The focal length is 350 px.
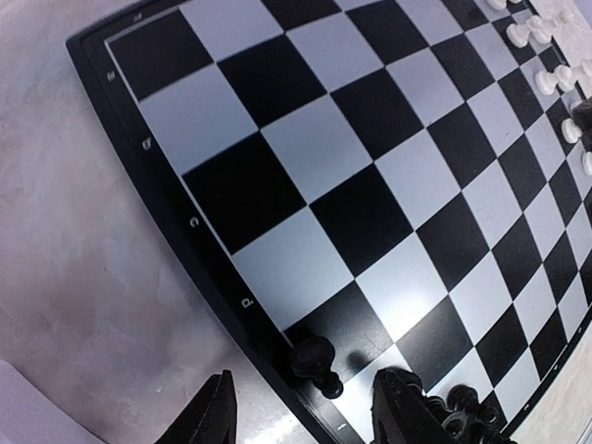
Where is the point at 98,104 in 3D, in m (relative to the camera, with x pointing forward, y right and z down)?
(0.106, -0.071, -0.042)

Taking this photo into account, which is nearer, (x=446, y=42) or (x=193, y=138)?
(x=193, y=138)

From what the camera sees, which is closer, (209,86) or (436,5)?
(209,86)

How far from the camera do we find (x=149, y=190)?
0.356ft

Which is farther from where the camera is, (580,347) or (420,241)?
(580,347)

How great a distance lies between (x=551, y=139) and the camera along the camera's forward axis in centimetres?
16.2

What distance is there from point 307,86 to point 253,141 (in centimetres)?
3.1

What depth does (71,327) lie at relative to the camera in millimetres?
111

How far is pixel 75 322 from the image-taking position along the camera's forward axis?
0.367 feet

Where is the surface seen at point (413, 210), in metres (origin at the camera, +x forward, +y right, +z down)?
(0.132, 0.046, -0.005)

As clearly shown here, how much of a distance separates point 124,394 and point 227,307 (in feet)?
0.20

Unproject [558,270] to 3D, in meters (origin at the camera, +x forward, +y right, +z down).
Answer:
(0.156, 0.149, 0.028)

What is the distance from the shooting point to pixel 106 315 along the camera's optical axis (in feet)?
0.38

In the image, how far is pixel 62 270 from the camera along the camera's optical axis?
0.368 feet

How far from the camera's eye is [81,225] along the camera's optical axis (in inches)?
4.55

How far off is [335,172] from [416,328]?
7.0 cm

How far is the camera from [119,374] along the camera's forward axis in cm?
11.4

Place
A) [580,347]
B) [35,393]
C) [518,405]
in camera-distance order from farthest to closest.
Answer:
1. [580,347]
2. [518,405]
3. [35,393]

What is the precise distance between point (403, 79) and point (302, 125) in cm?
5.3

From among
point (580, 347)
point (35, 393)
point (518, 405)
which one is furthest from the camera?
point (580, 347)

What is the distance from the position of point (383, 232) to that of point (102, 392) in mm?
128

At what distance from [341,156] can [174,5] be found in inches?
3.60

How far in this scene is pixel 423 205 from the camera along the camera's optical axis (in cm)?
13.3
